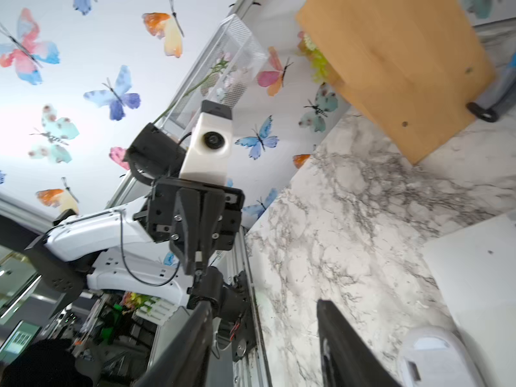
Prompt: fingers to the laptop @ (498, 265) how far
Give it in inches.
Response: 12 inches

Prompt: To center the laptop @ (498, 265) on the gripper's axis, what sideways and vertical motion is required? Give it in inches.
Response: right by 10 inches, down by 3 inches

